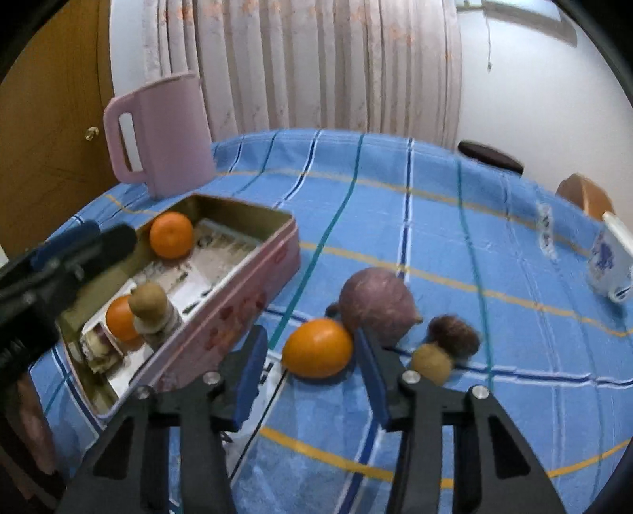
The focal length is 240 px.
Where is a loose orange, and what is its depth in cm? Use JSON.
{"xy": [318, 347], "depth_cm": 12.3}
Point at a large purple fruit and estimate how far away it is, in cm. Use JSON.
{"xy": [376, 303], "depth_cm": 12.3}
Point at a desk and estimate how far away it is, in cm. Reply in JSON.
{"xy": [434, 237], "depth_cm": 23.2}
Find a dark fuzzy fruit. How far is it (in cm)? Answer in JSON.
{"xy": [455, 336], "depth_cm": 11.9}
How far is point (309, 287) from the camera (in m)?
0.191
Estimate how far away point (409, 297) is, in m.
0.128
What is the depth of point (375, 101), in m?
1.163
